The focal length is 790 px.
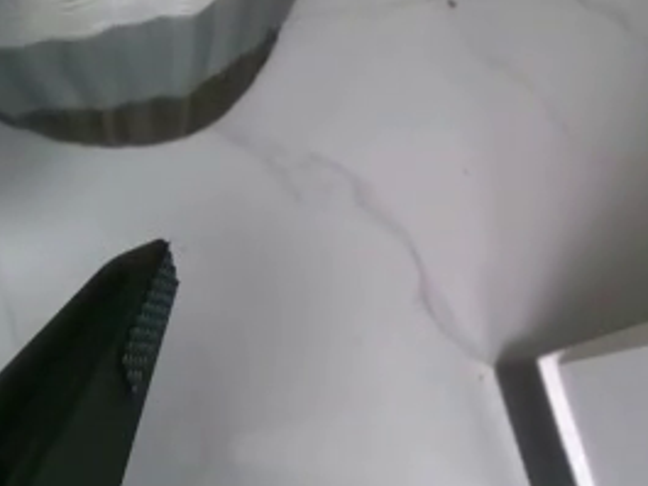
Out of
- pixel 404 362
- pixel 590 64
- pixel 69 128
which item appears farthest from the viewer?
pixel 590 64

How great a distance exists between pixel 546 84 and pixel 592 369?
0.37 meters

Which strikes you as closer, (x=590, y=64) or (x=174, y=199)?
(x=174, y=199)

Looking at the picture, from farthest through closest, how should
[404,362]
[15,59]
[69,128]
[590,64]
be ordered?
1. [590,64]
2. [404,362]
3. [69,128]
4. [15,59]

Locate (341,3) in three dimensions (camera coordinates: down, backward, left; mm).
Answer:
(-246, -827, -20)

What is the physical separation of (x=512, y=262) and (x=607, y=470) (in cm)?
24.8

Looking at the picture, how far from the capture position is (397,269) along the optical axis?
78.3cm

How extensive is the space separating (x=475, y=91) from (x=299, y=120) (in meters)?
0.20

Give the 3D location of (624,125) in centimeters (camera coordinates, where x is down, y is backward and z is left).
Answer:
(-13.5, -87.8, -34.3)

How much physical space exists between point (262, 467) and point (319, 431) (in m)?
0.06

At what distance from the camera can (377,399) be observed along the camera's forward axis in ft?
2.47

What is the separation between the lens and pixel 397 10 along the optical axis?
2.761 feet

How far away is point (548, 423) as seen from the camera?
716 mm

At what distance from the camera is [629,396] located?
1.925 ft

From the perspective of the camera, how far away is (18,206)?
0.72 meters

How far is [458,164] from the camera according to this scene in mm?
821

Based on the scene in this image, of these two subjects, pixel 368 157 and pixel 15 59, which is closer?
pixel 15 59

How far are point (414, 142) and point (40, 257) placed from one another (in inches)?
14.59

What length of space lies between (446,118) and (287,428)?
35.6 cm

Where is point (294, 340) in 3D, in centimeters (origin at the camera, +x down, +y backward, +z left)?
(9.2, -74.6, 2.6)

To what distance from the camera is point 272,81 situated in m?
0.79

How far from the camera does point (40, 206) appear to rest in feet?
2.37

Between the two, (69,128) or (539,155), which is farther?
(539,155)
